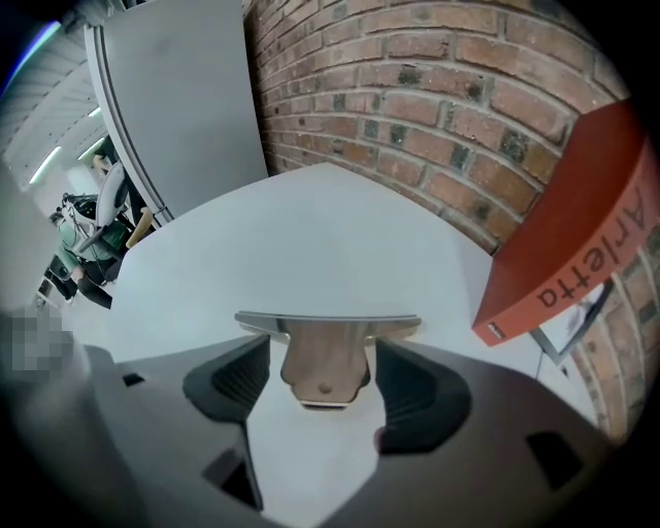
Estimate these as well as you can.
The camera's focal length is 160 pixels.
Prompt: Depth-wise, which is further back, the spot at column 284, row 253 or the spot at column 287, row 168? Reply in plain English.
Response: Probably the spot at column 287, row 168.

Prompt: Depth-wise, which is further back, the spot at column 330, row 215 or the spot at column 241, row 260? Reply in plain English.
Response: Probably the spot at column 330, row 215.

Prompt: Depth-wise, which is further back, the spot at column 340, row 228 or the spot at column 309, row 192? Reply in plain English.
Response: Probably the spot at column 309, row 192.

